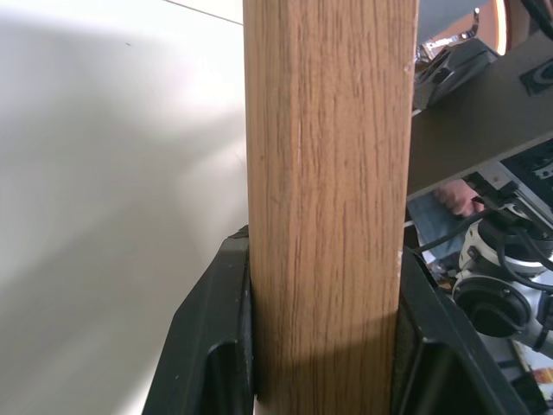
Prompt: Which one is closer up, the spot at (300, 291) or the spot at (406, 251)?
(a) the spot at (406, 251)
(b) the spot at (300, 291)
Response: (b)

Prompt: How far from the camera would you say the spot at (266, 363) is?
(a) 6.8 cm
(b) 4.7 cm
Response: (a)

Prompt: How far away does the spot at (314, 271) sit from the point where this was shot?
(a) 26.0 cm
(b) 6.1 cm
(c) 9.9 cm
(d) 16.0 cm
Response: (b)

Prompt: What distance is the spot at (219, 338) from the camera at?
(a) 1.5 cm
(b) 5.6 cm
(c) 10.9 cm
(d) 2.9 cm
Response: (b)

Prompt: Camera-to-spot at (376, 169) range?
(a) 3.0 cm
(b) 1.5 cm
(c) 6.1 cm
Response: (c)

